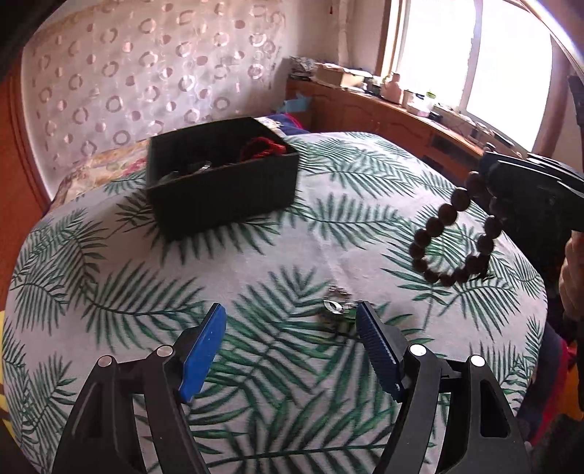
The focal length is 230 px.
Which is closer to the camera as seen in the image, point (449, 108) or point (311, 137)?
point (311, 137)

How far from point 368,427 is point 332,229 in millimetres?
159

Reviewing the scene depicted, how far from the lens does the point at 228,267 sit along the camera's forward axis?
6.35 inches

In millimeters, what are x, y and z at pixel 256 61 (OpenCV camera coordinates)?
(-312, -1647, 1449)

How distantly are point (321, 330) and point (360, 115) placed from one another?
159.5cm

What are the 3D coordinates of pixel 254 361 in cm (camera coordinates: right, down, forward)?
(-2.2, 6.6, 11.8)

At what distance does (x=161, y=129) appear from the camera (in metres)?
1.49

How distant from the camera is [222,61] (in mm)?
1330

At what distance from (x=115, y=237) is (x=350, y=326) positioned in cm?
22.0

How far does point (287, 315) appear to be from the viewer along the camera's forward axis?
14.0 centimetres

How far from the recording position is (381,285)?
162 mm

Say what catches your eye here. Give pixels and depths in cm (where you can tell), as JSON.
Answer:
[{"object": "dark wooden bead bracelet", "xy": [456, 237]}, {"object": "black box", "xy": [223, 179], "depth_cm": 15.5}, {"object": "bed", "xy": [256, 255], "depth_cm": 17.1}, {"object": "red beaded strand", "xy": [263, 148]}]

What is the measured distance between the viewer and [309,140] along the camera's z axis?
33.8cm

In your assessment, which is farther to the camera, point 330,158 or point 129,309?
point 330,158

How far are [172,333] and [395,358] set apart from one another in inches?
5.00

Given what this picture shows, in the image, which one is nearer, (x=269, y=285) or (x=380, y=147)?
(x=269, y=285)

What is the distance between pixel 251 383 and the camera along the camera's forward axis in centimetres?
10.9

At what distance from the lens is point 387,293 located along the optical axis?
157mm
